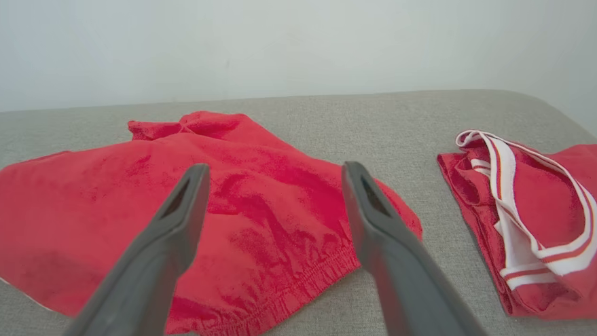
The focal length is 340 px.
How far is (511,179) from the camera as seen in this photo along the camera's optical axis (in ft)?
0.86

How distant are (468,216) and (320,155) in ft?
0.47

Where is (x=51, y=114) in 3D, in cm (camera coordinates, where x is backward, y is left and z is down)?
(-45.3, 35.3, -7.7)

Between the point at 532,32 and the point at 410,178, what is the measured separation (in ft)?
1.54

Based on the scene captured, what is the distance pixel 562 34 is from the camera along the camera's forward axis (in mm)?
573

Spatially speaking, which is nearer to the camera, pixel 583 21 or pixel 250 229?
pixel 250 229

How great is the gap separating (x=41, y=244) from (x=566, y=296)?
1.043 feet

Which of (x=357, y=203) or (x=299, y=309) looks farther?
(x=299, y=309)

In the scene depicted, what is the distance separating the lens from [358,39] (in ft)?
1.90

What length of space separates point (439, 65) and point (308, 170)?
470 millimetres

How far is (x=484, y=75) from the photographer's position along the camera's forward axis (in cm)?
61.6

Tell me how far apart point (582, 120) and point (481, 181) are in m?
0.60

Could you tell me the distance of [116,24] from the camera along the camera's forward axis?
56.4cm

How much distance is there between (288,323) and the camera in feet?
0.70

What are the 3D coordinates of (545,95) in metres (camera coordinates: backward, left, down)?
(-0.638, -0.476, -0.140)

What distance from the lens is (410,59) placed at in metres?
0.60

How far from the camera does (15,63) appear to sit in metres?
0.60

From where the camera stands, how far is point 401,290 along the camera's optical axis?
70 millimetres

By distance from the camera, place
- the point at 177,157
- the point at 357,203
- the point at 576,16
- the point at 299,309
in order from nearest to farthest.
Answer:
the point at 357,203, the point at 299,309, the point at 177,157, the point at 576,16

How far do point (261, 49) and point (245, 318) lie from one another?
501 millimetres

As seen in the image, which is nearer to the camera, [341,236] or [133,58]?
[341,236]

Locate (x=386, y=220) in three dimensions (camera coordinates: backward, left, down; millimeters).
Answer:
(-85, -22, 13)

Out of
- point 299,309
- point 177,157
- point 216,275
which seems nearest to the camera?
point 216,275
